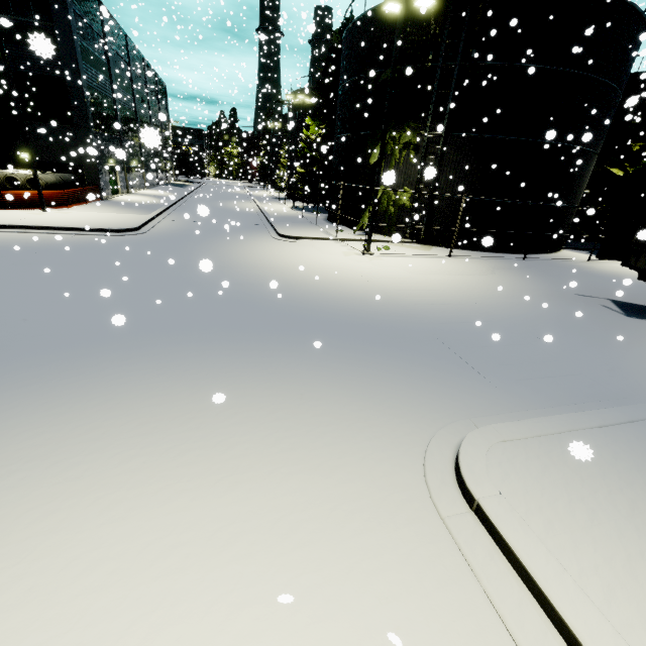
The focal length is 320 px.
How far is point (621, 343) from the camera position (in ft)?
29.4

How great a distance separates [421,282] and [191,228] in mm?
13836

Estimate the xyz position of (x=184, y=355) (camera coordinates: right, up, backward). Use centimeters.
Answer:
(-278, -66, -648)

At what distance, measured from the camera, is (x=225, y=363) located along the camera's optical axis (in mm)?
6336

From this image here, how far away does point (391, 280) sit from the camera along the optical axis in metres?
12.8

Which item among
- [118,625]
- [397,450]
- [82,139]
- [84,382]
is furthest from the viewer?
[82,139]

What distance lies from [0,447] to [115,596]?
2.77 metres

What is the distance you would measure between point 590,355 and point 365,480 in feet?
24.3

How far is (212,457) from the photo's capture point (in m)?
4.28

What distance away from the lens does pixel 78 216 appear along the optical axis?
18.1 m

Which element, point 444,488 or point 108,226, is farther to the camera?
point 108,226

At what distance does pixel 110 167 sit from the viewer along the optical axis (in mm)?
29375

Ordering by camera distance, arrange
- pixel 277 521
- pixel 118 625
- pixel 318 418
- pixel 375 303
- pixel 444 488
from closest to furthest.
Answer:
pixel 118 625 → pixel 277 521 → pixel 444 488 → pixel 318 418 → pixel 375 303

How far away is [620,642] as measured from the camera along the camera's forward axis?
8.57 ft

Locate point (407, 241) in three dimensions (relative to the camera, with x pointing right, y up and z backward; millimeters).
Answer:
(5247, 5059, -20109)

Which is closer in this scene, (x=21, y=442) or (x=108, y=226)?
(x=21, y=442)

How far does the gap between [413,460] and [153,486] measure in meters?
3.34

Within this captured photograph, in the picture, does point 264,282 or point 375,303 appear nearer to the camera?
point 375,303

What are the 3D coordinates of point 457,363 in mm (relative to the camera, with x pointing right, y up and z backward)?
(2979, -904, -7141)

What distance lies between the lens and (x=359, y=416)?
526 cm

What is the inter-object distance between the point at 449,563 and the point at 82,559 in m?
3.61

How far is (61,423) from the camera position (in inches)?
181

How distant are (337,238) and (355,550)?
56.3 ft
